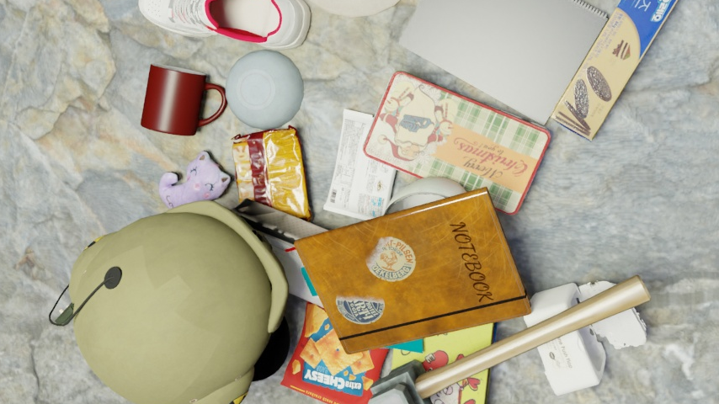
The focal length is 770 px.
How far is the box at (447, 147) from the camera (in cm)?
93.4
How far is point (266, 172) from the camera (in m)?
0.999
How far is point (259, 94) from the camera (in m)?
0.987
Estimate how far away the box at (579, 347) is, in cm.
89.5
